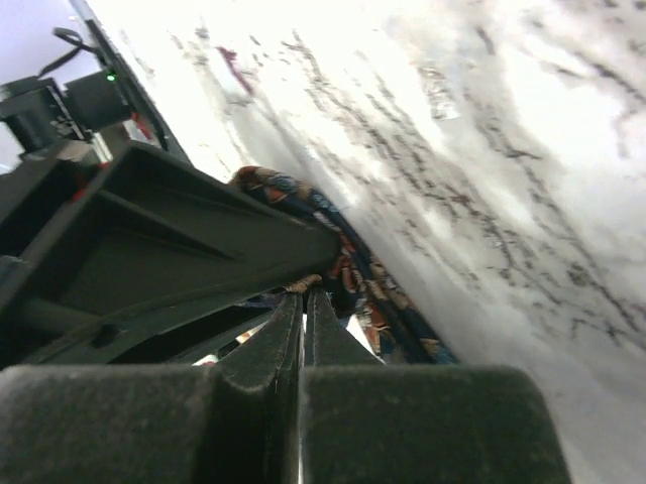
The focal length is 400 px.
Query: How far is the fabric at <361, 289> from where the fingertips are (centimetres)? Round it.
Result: 2 centimetres.
